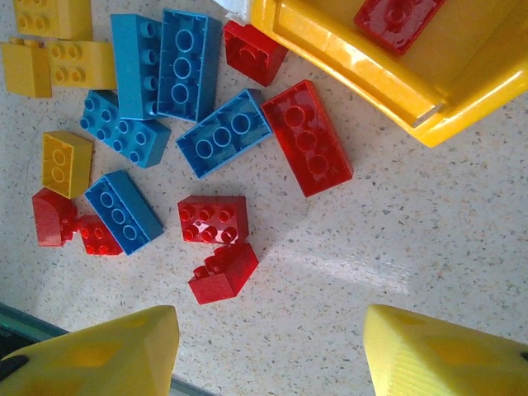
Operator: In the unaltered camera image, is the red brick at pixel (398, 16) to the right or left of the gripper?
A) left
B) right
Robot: B
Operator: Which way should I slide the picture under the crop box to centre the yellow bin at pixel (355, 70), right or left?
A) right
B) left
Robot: B
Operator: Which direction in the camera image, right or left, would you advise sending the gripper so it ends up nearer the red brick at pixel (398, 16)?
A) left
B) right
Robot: B
